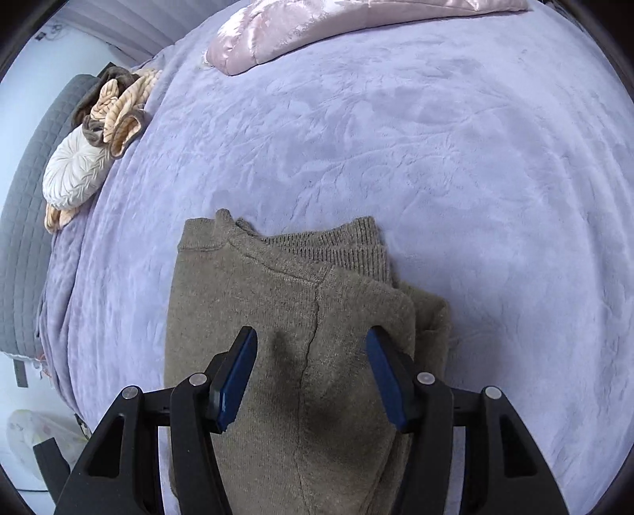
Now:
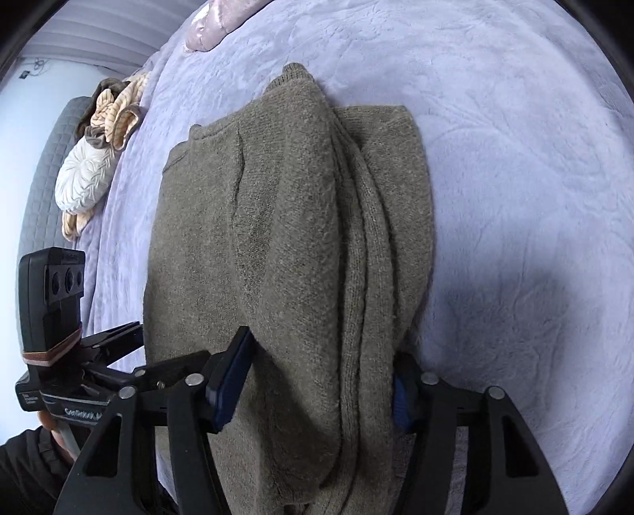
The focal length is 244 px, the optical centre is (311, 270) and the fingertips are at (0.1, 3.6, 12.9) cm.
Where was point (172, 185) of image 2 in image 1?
[198, 281]
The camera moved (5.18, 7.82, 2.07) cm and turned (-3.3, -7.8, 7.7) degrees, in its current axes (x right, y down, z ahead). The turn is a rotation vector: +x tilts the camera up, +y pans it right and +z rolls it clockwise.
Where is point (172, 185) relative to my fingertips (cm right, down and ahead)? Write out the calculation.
In image 1: (198, 281)
Lens distortion: too large to triangulate
Depth: about 18.0 cm
Right of the camera: about -12.2 cm
Down from the camera: about -7.4 cm
Offset = (right, down, depth) - fingertips = (-12.2, -7.4, 18.0) - (0.1, 3.6, 12.9) = (-12.3, -11.0, 5.1) cm
If I closed now, would that point be between the fingertips? no
